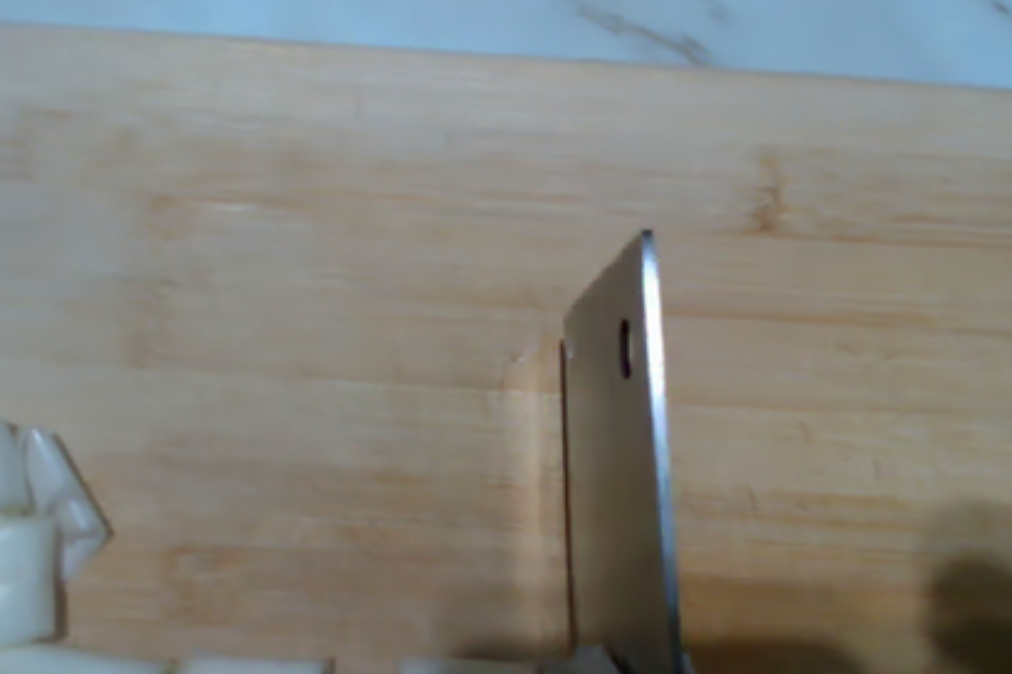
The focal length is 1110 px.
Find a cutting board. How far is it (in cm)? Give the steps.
Position in the image: (248, 245)
Endpoints: (525, 656), (563, 62)
Size in pixels = √((563 − 525)² + (656 − 62)²) = 595 px
Actual size ≈ 13.8 cm
Distance from the camera = focal length × actual size ÷ size in pixels = 1110 × 13.8 ÷ 595 = 25.7 cm
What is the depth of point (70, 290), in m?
0.26
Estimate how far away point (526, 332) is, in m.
0.26
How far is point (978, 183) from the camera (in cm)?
26.2
